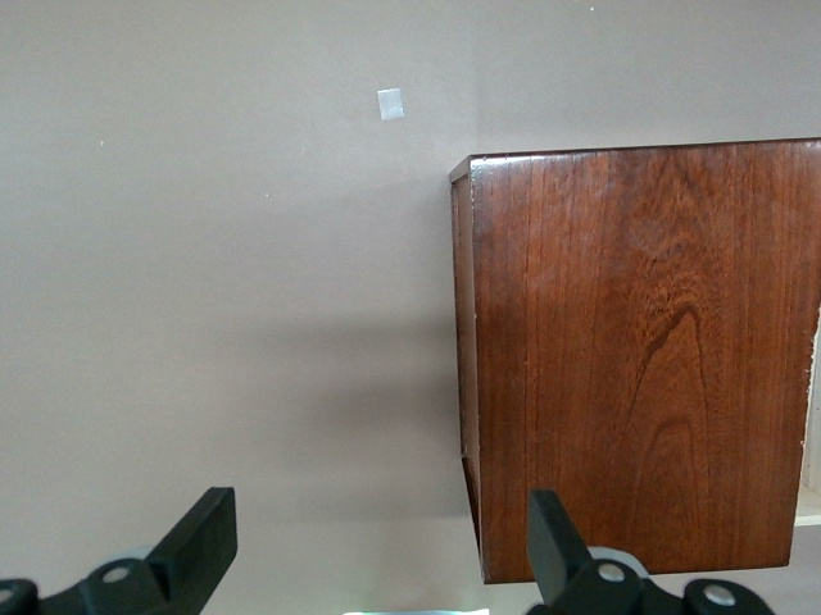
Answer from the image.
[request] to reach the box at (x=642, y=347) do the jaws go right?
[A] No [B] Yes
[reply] [B]
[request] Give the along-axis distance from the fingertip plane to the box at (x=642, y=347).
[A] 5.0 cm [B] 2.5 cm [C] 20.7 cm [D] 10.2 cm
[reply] [C]
